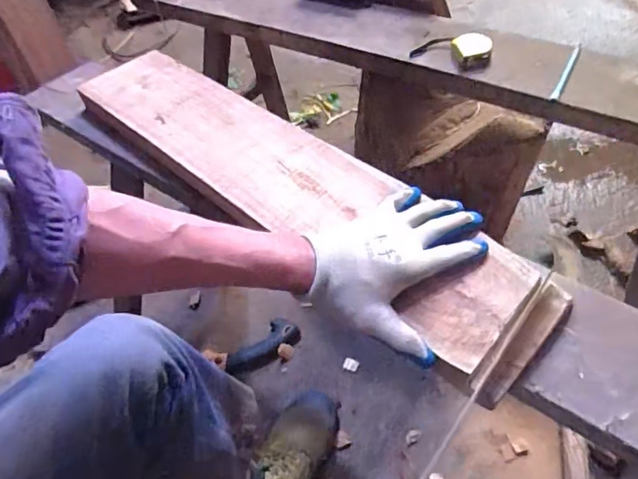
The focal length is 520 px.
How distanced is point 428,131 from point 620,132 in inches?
14.51

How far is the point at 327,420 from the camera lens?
0.850 metres

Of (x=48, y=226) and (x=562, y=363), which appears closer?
(x=48, y=226)

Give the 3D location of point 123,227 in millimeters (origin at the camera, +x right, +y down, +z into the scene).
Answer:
(-135, -9, 364)

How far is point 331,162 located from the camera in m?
0.599

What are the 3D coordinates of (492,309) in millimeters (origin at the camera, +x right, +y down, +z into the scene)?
(152, 61, 452)

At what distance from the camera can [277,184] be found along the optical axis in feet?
1.924

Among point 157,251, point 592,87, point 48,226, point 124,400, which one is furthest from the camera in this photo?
point 592,87

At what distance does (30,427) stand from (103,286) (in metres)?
0.165

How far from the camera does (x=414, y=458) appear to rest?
0.858 meters

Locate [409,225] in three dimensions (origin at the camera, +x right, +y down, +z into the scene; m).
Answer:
(0.087, -0.014, 0.492)

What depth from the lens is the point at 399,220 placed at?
496 millimetres

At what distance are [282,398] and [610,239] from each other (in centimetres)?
79.2

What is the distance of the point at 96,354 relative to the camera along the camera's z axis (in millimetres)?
476

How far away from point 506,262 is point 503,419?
50.3 centimetres

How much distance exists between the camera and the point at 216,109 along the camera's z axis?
0.693 m

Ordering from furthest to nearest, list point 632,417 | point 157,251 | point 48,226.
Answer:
point 632,417, point 157,251, point 48,226

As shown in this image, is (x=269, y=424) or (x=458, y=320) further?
(x=269, y=424)

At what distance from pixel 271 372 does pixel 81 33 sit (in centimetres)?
146.9

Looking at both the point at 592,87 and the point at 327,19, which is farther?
the point at 327,19

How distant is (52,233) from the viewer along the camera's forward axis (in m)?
0.307

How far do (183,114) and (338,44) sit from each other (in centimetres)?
30.3

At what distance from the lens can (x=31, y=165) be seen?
30.2cm
